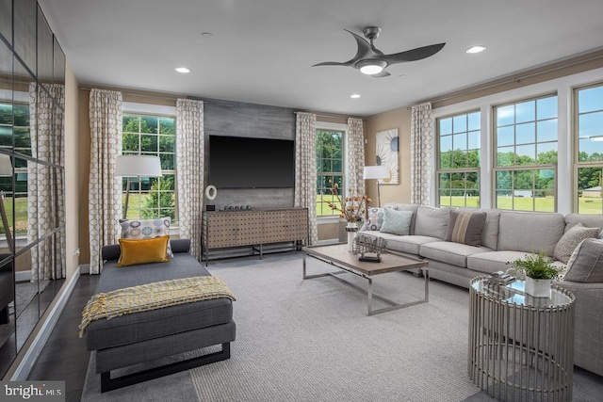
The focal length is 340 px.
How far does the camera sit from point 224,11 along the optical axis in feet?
9.52

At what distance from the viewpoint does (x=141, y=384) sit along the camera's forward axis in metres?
2.15

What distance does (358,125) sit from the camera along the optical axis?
714 cm

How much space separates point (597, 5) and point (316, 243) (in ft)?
16.4

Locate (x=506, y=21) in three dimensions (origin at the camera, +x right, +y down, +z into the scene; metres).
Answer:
(1.85, -1.62, 3.07)

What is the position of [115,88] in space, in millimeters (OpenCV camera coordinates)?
(-2773, -1671, 5074)

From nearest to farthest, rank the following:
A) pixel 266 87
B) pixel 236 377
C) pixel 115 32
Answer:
pixel 236 377
pixel 115 32
pixel 266 87

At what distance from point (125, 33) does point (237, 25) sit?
1116 mm

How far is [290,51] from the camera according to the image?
3.75m

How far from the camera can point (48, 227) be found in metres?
2.96

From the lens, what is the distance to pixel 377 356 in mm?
2488

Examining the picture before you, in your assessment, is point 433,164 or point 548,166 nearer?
point 548,166

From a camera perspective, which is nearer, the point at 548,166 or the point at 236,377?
the point at 236,377

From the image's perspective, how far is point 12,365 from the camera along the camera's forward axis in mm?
2049

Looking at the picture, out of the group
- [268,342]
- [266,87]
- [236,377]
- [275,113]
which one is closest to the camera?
[236,377]

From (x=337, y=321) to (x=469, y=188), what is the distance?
138 inches

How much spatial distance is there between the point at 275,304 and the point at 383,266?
3.88 ft

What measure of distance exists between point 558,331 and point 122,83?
5.55 metres

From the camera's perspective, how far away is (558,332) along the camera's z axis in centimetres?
192

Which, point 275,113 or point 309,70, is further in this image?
point 275,113

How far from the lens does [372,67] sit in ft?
10.7

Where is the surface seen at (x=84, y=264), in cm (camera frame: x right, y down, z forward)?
(-315, 91, 493)

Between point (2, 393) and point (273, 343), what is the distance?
1.63 metres
